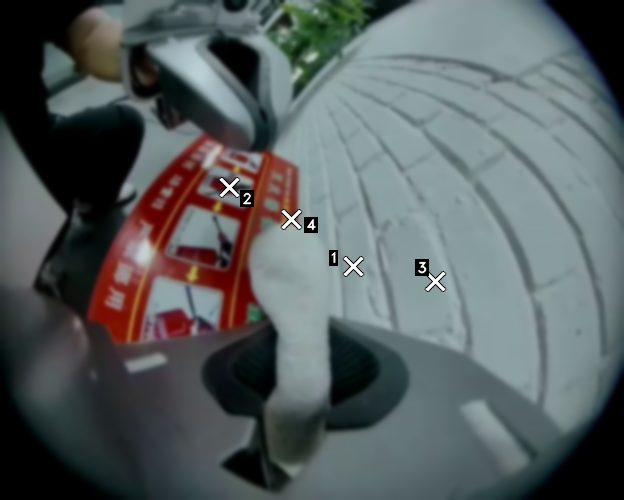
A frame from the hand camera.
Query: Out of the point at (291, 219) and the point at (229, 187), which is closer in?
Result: The point at (229, 187)
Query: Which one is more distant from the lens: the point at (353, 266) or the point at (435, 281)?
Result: The point at (353, 266)
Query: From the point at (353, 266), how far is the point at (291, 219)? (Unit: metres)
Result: 0.11 m
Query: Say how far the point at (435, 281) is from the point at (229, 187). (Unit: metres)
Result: 0.25 m
